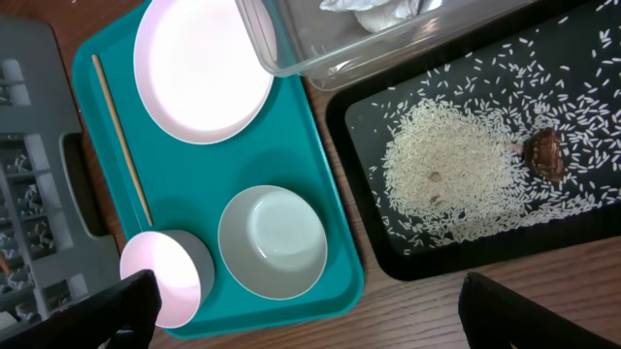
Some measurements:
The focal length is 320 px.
Does dragging the teal tray at (192,175) rightward take it away from the middle of the image? Answer in JSON.
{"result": "no"}
Which edge of the photo, right or left, is the teal tray at (192,175) nearer to? Answer in JSON.
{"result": "left"}
